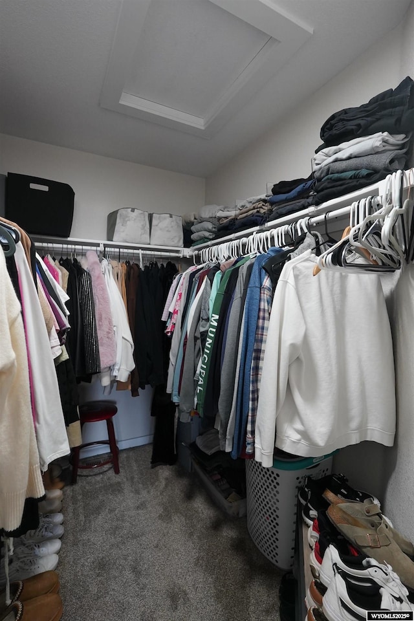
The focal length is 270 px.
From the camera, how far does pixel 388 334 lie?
1.04 meters

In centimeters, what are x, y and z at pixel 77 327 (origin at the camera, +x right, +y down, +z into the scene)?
(-84, 11, 175)

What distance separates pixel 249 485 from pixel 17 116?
2.71m

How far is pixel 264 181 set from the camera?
6.52 feet

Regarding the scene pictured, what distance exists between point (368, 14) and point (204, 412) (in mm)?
1833

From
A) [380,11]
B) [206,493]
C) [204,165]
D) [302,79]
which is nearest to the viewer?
[380,11]

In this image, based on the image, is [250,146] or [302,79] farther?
[250,146]

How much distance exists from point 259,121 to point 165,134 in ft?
2.24

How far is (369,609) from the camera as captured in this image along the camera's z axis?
26.9 inches

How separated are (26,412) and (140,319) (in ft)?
4.00

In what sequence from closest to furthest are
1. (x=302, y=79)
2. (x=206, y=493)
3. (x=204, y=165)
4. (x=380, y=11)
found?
(x=380, y=11)
(x=302, y=79)
(x=206, y=493)
(x=204, y=165)

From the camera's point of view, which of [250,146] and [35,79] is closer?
[35,79]

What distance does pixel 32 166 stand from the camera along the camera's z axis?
2.11 m

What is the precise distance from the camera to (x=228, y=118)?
6.01 ft

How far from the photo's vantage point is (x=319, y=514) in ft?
3.37

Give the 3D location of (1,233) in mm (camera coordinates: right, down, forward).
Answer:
(-635, -237, 842)

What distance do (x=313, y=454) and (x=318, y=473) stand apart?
472 millimetres

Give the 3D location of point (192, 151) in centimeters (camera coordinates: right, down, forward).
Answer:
(-12, -132, 225)

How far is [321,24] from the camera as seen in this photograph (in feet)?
3.91

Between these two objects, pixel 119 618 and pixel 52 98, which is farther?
pixel 52 98

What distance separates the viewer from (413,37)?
1.05 meters

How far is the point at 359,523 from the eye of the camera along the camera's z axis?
0.94 meters

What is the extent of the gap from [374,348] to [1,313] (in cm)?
121
